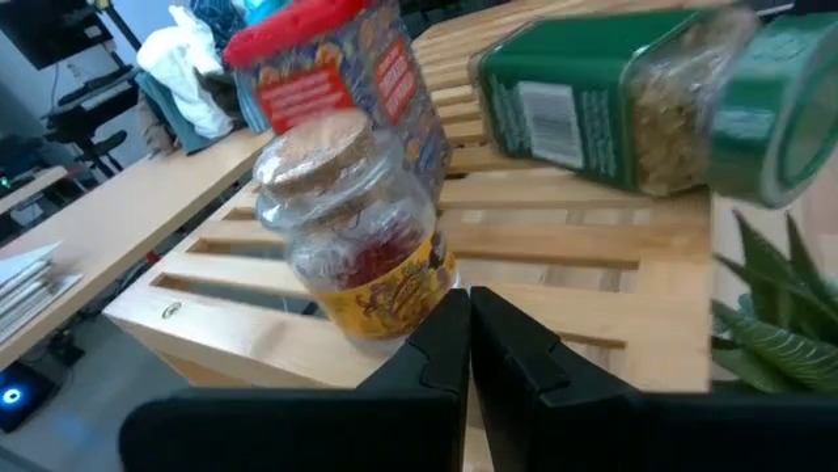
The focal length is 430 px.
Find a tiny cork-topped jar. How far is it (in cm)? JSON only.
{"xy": [345, 201], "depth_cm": 9.6}
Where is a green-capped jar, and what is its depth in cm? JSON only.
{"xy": [668, 100], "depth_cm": 11.0}
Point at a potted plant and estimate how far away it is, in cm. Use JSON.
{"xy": [775, 334], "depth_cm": 15.5}
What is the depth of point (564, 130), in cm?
14.7
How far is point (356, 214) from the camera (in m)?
0.099
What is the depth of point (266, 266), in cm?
19.3
